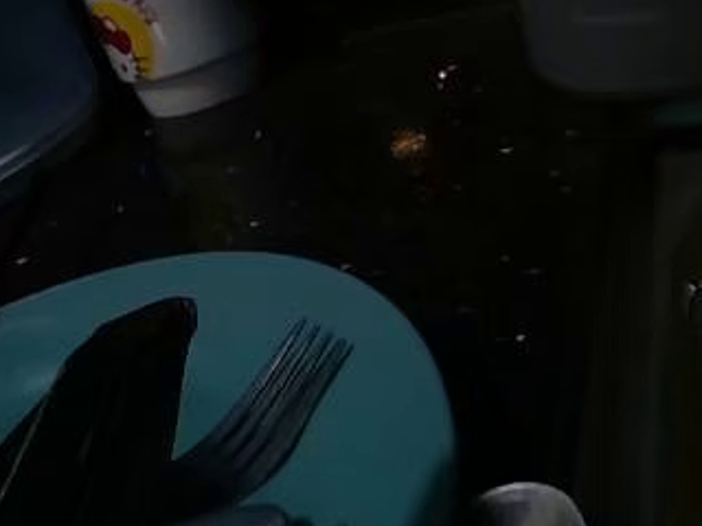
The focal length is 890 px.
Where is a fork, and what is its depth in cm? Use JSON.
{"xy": [253, 439], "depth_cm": 19.6}
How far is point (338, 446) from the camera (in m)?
0.18
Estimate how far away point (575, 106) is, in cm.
33.4
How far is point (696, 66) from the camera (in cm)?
31.0
